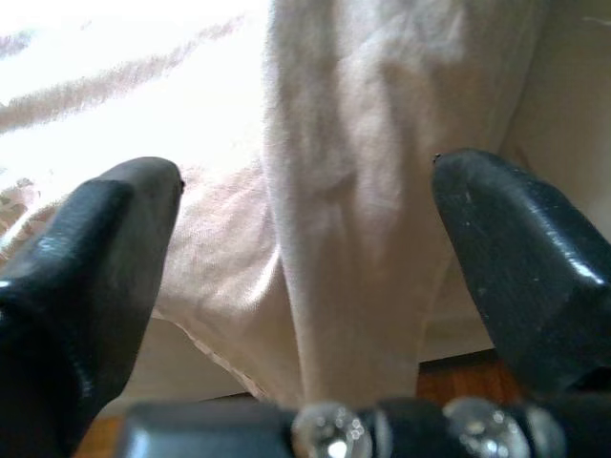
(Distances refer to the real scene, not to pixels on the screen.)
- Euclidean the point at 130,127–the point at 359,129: 89mm
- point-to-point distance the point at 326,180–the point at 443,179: 52mm
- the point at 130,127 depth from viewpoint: 150mm
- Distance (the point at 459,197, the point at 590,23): 279mm
